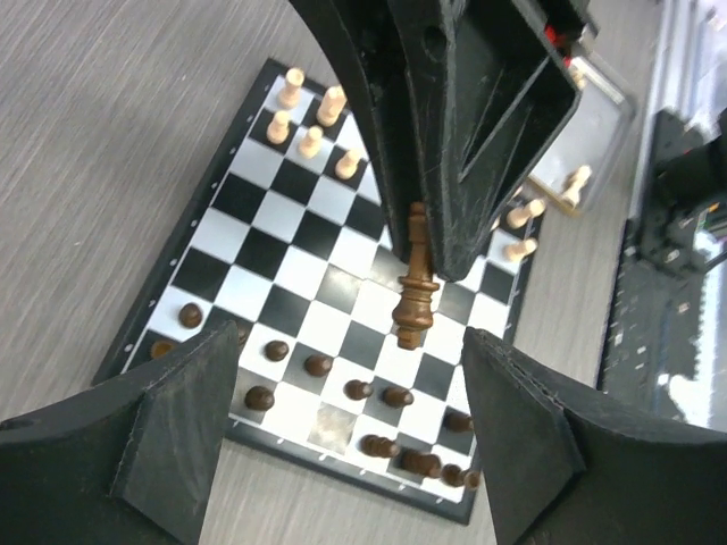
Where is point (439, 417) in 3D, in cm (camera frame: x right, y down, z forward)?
(5.7, 11.1, 37.5)

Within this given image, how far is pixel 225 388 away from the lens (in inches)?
5.34

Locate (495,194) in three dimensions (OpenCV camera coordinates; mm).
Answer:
(47, -28, 176)

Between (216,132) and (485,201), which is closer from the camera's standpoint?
(485,201)

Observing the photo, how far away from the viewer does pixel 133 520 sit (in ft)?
0.264

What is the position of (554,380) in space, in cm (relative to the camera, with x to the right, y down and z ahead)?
(3.8, 2.2, 9.8)

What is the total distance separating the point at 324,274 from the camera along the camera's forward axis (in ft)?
1.217

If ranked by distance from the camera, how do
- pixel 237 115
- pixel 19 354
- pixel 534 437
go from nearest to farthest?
pixel 534 437 < pixel 19 354 < pixel 237 115

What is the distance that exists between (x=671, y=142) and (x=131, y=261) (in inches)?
22.38

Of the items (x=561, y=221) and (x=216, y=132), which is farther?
(x=561, y=221)

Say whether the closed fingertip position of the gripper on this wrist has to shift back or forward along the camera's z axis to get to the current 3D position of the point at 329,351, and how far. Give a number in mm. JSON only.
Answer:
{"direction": "forward", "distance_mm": 209}

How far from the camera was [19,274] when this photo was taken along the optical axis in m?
0.317

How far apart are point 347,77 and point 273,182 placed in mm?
211

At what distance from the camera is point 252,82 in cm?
40.9

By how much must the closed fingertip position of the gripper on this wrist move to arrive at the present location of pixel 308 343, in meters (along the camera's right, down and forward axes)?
(-0.035, 0.032, 0.205)

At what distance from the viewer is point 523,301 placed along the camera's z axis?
428 millimetres

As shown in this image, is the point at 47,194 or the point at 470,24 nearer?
the point at 470,24

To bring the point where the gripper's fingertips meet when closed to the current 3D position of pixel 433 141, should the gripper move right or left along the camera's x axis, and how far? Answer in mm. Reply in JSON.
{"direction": "right", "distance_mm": 27}

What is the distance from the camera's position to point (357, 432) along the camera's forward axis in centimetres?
35.1

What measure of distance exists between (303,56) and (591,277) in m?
0.342

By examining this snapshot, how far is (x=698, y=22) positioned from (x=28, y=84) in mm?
767

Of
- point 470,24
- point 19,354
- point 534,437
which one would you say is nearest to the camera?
point 534,437

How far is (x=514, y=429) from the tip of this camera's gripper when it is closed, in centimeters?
6.1

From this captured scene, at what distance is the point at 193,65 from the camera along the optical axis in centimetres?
39.4

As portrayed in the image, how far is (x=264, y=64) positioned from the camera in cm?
41.6

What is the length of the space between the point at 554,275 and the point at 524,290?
56mm

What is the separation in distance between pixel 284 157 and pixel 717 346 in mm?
481
